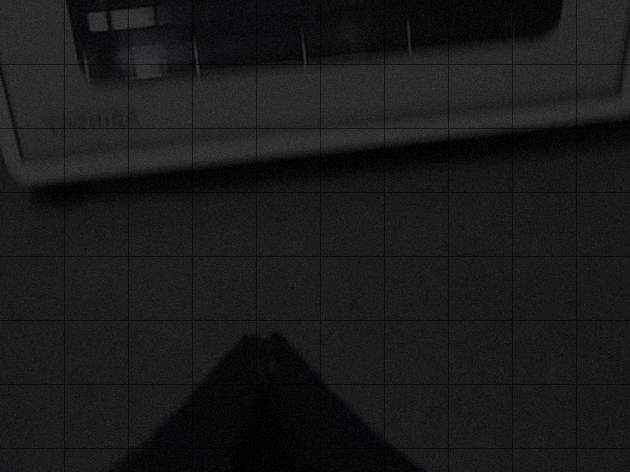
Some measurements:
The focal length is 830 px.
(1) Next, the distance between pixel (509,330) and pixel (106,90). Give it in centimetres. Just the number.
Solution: 20
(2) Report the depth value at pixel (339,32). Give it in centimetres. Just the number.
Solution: 38
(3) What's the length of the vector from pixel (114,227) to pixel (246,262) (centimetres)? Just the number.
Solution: 7
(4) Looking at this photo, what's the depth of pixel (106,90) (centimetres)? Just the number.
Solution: 37
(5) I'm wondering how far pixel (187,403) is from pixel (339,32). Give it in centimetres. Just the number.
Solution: 30
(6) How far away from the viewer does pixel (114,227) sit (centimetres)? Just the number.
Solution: 40
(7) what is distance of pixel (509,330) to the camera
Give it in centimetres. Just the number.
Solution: 33
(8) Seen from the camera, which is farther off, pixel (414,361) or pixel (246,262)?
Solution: pixel (246,262)
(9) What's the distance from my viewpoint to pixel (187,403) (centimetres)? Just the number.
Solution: 11
